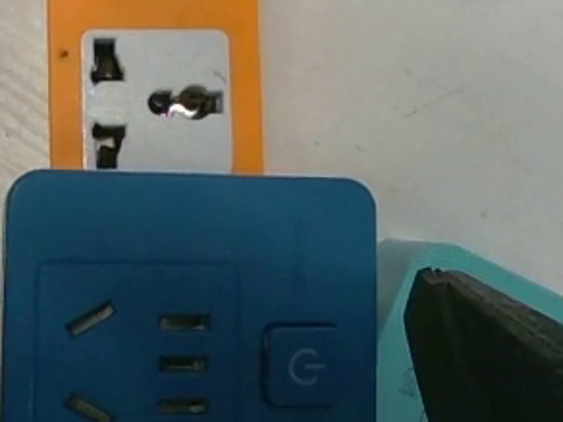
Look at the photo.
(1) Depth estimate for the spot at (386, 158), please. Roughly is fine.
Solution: 23 centimetres.
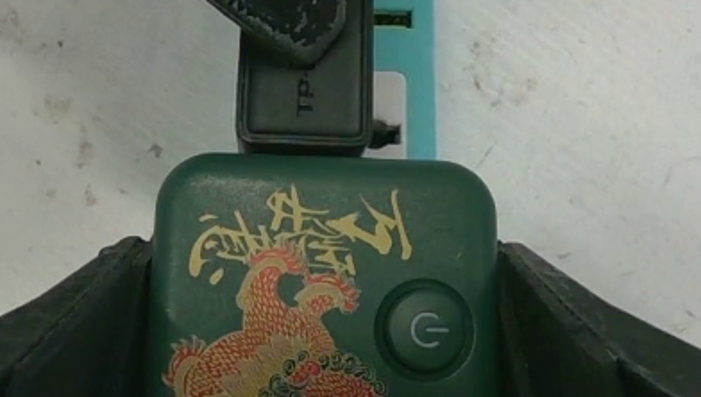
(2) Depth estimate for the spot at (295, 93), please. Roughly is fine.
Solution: 15 centimetres.
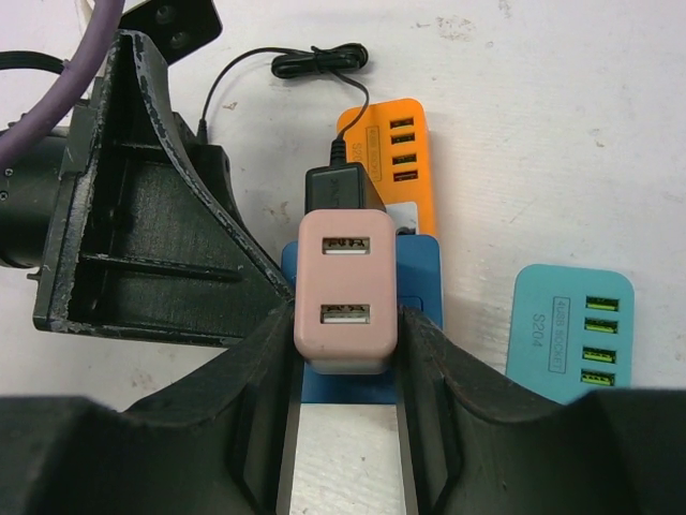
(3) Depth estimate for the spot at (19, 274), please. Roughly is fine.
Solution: 35 centimetres.
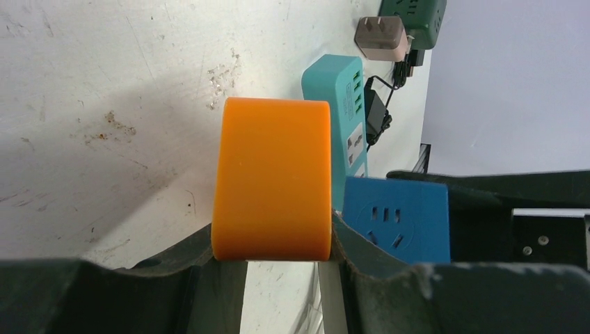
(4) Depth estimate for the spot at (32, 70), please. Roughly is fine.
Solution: 10 centimetres.
